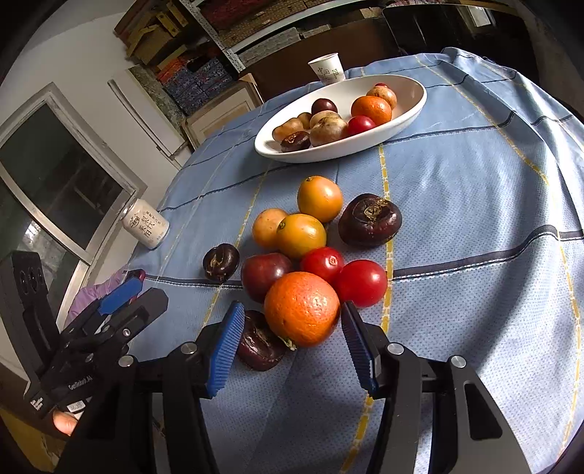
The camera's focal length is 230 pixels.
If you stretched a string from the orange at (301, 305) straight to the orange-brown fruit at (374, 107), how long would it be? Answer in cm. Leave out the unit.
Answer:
21.7
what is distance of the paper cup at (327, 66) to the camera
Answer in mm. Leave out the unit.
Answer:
363
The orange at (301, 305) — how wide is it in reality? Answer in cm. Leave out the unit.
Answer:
4.2
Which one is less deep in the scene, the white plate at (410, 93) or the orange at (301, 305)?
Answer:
orange
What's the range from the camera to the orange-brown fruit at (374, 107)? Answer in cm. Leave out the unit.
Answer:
19.7
